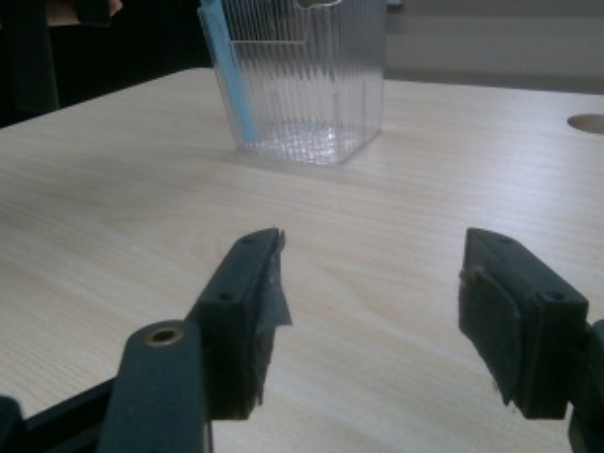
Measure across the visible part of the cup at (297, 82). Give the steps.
True size ≈ 11.9 cm
Endpoints: (219, 82), (382, 82)
Size in pixels = 382 − 219 = 163 px
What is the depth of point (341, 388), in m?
0.153
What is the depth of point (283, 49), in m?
0.266
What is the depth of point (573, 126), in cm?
32.3
